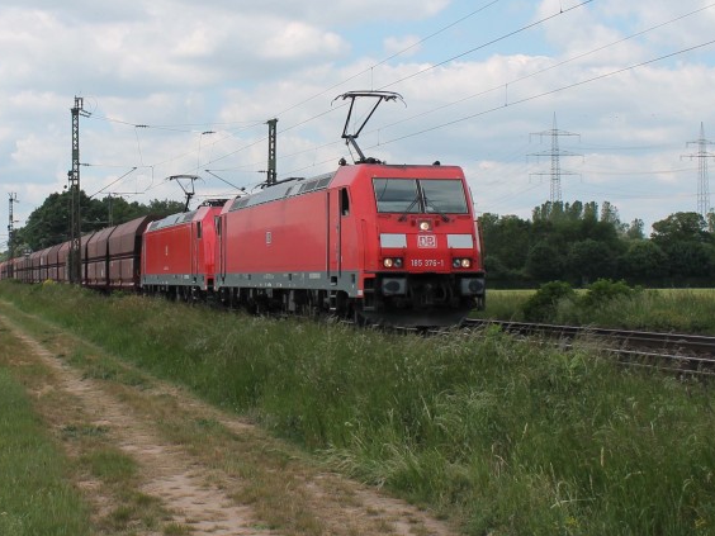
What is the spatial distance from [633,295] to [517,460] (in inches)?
764

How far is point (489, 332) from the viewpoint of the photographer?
41.1 ft

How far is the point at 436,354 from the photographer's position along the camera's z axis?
12080 mm

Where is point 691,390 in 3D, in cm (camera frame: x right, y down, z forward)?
(293, 107, 1012)

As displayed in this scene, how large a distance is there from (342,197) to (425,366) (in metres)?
10.8

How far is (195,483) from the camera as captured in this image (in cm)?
974

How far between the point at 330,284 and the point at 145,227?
25988 mm

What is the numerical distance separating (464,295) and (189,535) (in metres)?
14.4

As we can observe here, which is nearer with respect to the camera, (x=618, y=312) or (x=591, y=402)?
(x=591, y=402)

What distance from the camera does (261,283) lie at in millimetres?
28106

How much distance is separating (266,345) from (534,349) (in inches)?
191

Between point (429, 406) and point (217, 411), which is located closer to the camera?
point (429, 406)

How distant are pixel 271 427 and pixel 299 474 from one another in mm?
2616

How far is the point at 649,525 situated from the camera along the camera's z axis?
7.00 metres

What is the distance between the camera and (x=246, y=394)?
47.2 ft

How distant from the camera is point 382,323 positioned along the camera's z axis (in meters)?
21.4

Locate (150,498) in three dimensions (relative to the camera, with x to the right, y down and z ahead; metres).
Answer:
(-1.73, 1.92, 8.92)

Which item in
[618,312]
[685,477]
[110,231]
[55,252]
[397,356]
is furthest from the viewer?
[55,252]

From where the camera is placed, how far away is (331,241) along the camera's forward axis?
898 inches

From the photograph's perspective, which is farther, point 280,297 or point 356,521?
point 280,297

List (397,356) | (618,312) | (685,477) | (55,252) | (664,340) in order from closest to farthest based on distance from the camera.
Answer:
(685,477) → (397,356) → (664,340) → (618,312) → (55,252)

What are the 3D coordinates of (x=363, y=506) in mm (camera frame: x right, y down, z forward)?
(26, 1902, 8830)

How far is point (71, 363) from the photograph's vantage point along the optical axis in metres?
21.6
